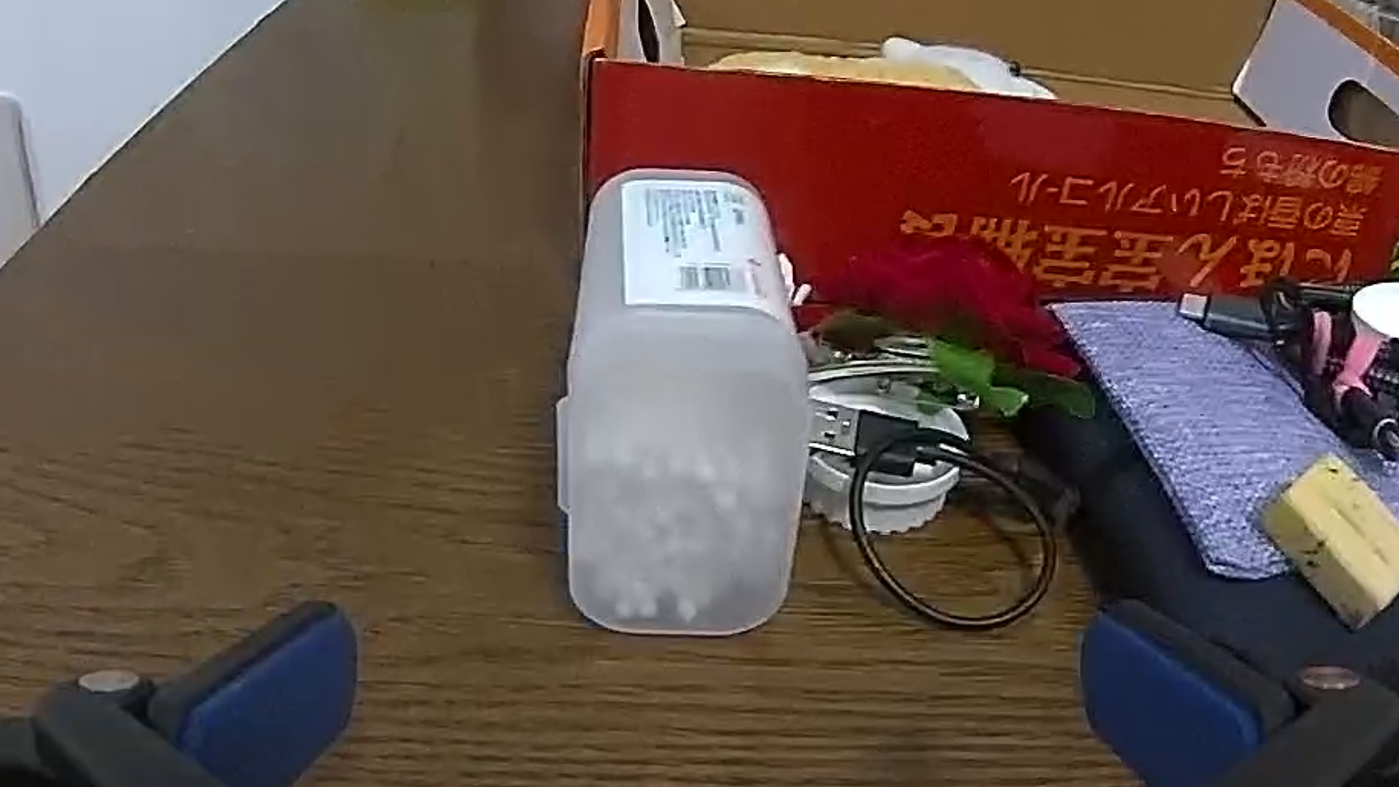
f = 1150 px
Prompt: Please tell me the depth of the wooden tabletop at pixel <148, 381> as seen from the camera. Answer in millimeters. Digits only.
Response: 278

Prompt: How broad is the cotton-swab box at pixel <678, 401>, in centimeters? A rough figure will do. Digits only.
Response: 4

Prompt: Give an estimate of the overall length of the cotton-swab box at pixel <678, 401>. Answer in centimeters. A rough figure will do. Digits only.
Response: 10

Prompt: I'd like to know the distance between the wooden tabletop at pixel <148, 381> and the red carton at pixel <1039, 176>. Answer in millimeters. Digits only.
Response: 250

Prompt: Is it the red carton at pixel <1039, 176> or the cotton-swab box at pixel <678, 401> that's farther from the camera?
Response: red carton

